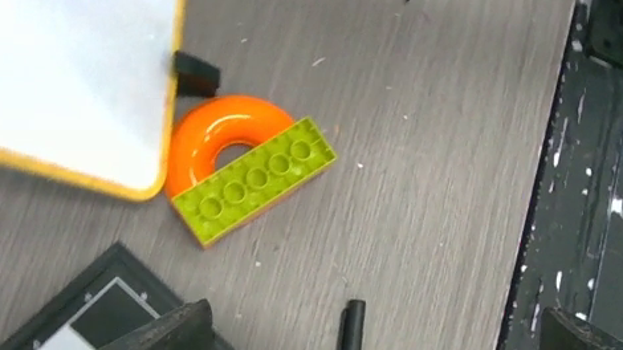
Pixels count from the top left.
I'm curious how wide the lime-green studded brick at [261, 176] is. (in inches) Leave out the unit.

1.3

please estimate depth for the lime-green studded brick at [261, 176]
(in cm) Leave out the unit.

34.4

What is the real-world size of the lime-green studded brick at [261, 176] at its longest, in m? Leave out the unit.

0.096

